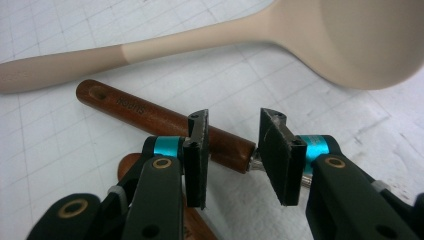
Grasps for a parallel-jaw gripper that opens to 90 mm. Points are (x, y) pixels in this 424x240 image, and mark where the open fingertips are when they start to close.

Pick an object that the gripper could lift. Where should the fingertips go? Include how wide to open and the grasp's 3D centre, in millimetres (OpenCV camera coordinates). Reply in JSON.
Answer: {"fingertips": [[113, 137], [143, 85]], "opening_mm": 41, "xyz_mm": [-56, -6, 145]}

